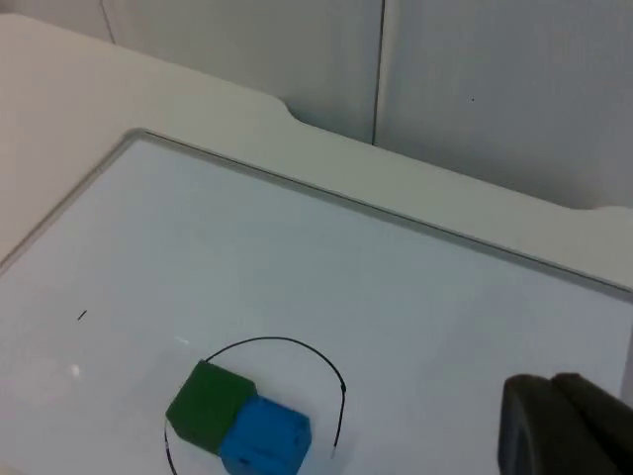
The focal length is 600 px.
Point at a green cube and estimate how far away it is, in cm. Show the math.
Position in the image: (212, 396)
Edge pixels: (186, 440), (231, 372)
Span in pixels = √((231 - 186)² + (440 - 372)²) = 82 px
Actual span ≈ 5.9 cm
Distance = focal length · actual span / span in pixels = 600 · 5.9 / 82 = 43.2 cm
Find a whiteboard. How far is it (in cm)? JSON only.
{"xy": [190, 252], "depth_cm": 60.9}
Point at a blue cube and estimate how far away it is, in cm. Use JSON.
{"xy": [267, 440], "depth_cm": 43.2}
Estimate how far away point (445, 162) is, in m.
0.72
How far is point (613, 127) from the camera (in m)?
0.59
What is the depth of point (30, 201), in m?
0.67
